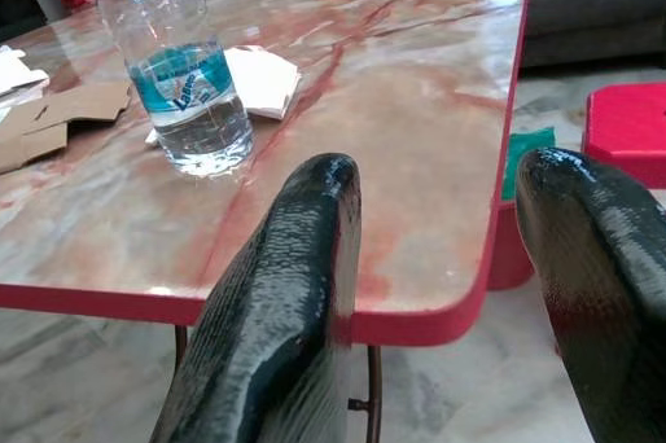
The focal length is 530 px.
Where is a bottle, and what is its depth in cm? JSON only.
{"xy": [152, 3], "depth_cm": 26.7}
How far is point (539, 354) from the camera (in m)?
0.989
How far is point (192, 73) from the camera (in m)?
0.283
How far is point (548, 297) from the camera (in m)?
0.089
